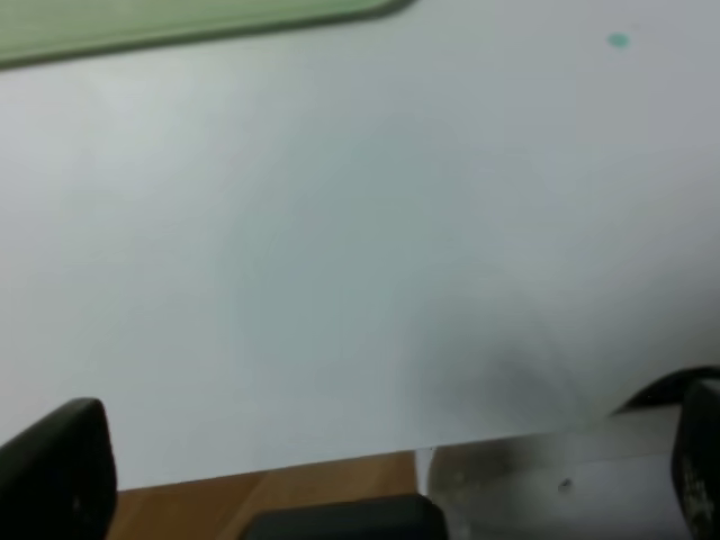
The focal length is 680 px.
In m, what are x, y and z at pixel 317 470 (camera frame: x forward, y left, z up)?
(0.338, 0.020, -0.100)

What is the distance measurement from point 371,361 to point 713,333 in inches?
6.27

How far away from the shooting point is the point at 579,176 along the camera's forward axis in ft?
1.019

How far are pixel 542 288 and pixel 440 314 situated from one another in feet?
0.160

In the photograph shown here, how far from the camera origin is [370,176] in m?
0.312

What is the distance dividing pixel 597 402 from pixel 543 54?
0.162m

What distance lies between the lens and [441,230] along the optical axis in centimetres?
31.5

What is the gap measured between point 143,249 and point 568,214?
196 mm

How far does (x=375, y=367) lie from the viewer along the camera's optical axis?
1.069 feet

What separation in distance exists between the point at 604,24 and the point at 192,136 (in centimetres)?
18.8

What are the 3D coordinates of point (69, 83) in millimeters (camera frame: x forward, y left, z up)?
(308, 129, 81)

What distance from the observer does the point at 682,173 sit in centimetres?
31.0

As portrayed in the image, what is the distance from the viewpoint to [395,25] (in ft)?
0.988

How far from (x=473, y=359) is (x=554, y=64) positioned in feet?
0.453

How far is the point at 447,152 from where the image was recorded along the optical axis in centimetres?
31.0

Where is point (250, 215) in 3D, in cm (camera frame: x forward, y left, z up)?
(31.6, 5.0, 2.4)

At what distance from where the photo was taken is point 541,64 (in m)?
0.303

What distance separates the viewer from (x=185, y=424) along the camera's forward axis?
332 mm
